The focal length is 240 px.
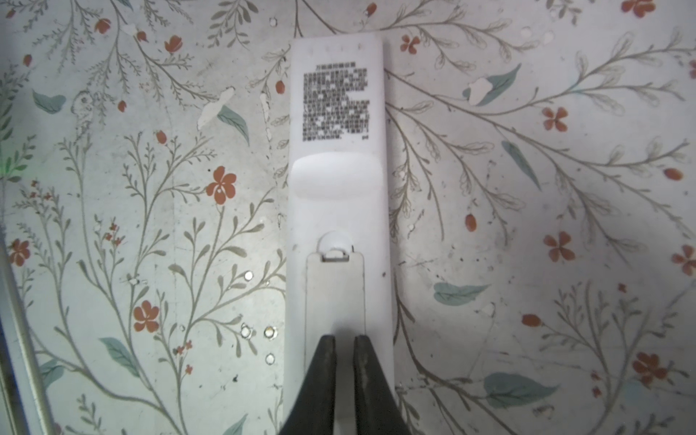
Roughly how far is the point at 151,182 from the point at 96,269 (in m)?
0.055

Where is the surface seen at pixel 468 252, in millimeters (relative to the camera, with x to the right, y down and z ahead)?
(61, 19, 121)

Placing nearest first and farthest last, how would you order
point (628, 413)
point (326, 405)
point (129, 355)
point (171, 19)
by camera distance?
1. point (326, 405)
2. point (628, 413)
3. point (129, 355)
4. point (171, 19)

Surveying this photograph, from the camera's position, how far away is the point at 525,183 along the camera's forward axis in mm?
124

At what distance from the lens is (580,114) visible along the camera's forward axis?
12.6 centimetres

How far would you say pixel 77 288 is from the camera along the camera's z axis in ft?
0.451

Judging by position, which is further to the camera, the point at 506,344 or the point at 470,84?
the point at 470,84

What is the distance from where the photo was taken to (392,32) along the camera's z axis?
144mm

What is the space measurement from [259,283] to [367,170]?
0.079 metres

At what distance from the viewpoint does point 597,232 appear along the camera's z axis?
11.7 centimetres

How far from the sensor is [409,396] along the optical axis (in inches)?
4.48

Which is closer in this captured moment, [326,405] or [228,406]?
[326,405]

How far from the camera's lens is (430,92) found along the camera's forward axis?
5.35 inches

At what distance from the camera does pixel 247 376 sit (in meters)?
0.122

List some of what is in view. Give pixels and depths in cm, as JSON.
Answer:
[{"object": "remote control", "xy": [335, 180], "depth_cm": 11.3}]

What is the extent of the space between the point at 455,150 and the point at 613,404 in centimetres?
12.6

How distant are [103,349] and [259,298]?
9.0cm

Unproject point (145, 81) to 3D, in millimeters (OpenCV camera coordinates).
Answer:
(-128, -78, 155)
